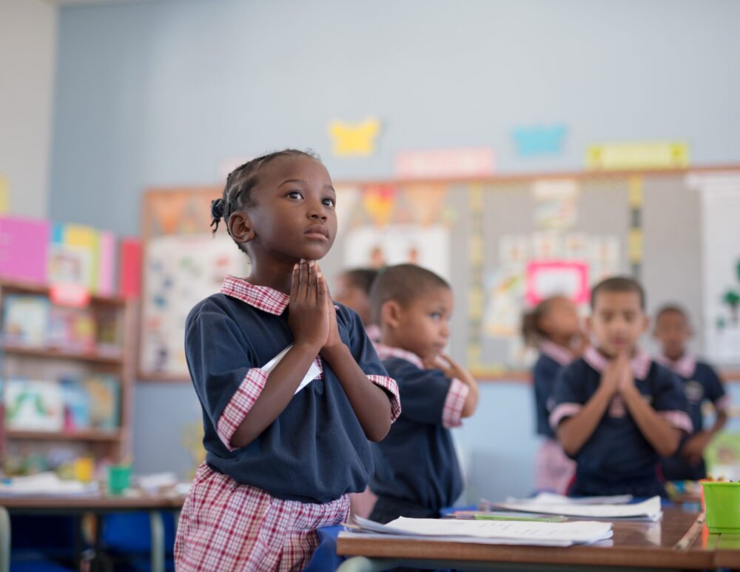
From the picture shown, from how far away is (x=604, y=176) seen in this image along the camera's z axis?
5.02m

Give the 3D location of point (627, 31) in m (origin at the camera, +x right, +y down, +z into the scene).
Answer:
(1.41, -1.40, 5.12)

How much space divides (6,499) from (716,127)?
13.2ft

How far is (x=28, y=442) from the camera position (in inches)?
195

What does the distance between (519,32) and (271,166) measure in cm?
407

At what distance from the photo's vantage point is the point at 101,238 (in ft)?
17.4

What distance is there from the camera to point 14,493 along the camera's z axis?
252 centimetres

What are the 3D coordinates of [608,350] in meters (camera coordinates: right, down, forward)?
(0.63, 0.17, 2.45)

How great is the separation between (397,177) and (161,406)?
1902mm

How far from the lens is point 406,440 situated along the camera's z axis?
2041 millimetres

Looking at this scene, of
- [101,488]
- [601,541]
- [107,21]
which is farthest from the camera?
[107,21]

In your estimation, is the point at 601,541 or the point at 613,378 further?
the point at 613,378

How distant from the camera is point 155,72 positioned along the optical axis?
5.77 metres

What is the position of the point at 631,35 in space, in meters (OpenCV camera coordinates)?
(1.43, -1.37, 5.12)

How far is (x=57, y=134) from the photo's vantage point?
5852 mm

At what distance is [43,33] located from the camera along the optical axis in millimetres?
5777

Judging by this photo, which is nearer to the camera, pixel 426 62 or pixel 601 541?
pixel 601 541

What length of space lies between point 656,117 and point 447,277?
1.42 m

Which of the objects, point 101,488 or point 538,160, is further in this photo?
point 538,160

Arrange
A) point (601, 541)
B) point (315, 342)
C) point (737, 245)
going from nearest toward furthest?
point (601, 541)
point (315, 342)
point (737, 245)

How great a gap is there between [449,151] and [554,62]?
76 centimetres

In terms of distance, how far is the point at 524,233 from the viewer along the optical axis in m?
5.10

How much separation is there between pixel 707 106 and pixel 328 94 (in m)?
2.11
